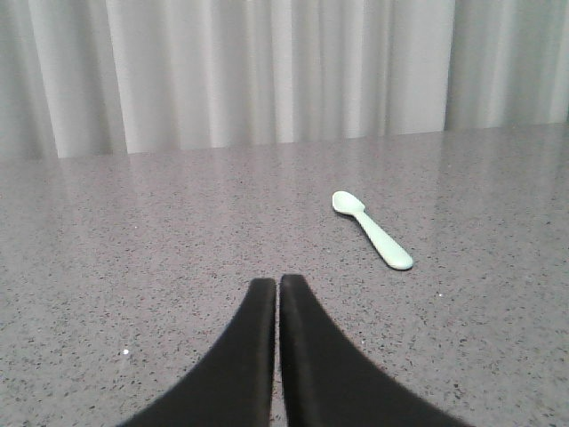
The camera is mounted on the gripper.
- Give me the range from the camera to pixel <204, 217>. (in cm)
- 49.4 centimetres
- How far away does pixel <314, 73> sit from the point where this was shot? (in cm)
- 79.2 centimetres
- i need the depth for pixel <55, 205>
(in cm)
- 54.9 centimetres
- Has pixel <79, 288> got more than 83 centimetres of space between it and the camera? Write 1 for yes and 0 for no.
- 0
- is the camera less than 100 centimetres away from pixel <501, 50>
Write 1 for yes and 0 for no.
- 1
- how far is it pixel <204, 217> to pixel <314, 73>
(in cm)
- 41.3 centimetres
